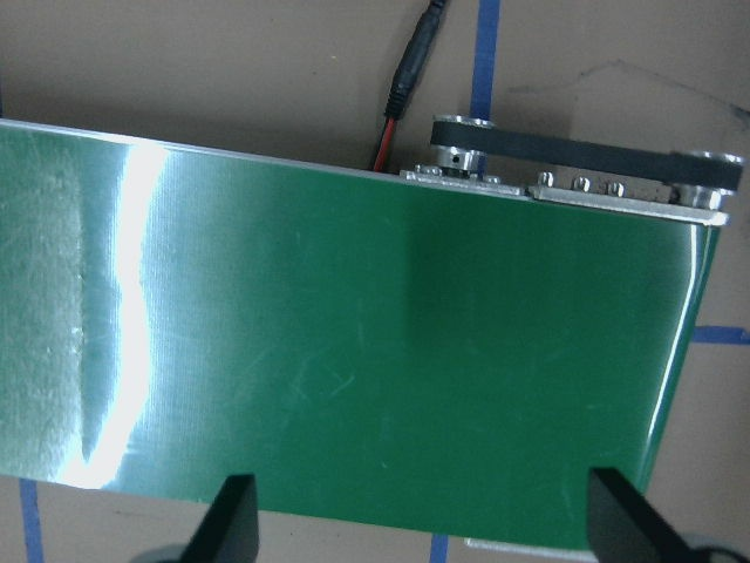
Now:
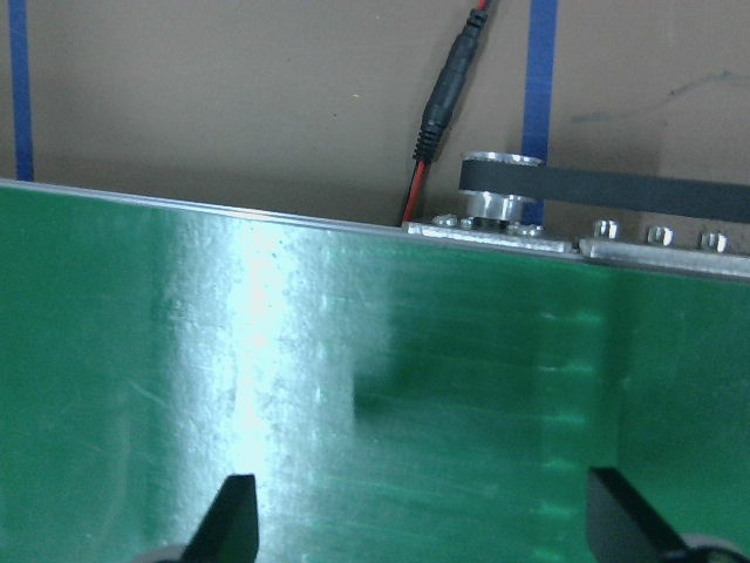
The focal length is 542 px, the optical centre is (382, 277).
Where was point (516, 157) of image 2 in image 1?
[477, 121]
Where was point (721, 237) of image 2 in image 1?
[620, 185]
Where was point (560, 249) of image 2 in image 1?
[517, 193]
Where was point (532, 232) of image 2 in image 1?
[495, 180]
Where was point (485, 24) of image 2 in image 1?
[445, 5]
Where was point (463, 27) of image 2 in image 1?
[427, 6]
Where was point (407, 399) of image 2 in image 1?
[401, 307]
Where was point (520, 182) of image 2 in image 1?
[479, 140]
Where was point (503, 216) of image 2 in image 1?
[465, 166]
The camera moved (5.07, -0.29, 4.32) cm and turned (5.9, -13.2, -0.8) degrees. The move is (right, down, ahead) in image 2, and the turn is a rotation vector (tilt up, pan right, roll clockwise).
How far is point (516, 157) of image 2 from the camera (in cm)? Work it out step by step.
Match in image 1: (477, 121)
Lens distortion: small
With the camera's turn undone = (477, 121) rotated by (-5.9, 13.2, 0.8) degrees = (611, 174)
Parallax in x = 611 - 516 = 95 px
Pixels from centre = 611 - 382 = 229 px
Depth = (focal length * move right - pixels from centre * move ahead) / parallax = (542 * 5.07 - 229 * 4.32) / 95 = (2747.94 - 989.28) / 95 = 1758.66 / 95 = 18.5 cm
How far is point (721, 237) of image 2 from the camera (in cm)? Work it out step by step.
Match in image 1: (620, 185)
Lens distortion: small
With the camera's turn undone = (620, 185) rotated by (-5.9, 13.2, 0.8) degrees = (786, 238)
Parallax in x = 786 - 721 = 65 px
Pixels from centre = 786 - 382 = 404 px
Depth = (focal length * move right - pixels from centre * move ahead) / parallax = (542 * 5.07 - 404 * 4.32) / 65 = (2747.94 - 1745.28) / 65 = 1002.66 / 65 = 15.4 cm
